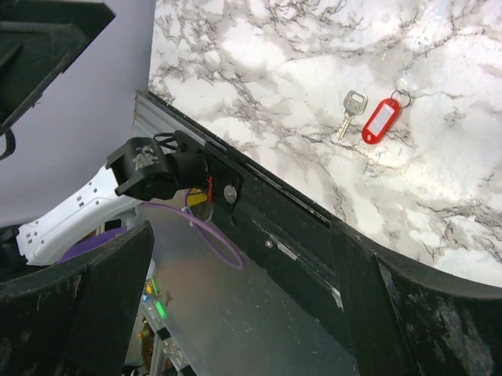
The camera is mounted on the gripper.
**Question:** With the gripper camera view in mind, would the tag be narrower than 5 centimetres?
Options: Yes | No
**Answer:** Yes

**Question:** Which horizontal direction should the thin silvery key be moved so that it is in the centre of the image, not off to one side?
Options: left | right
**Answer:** left

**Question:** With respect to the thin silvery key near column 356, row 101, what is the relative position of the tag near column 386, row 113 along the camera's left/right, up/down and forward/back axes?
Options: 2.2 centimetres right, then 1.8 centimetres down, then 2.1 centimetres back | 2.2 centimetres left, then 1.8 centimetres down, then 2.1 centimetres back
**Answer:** 2.2 centimetres right, then 1.8 centimetres down, then 2.1 centimetres back

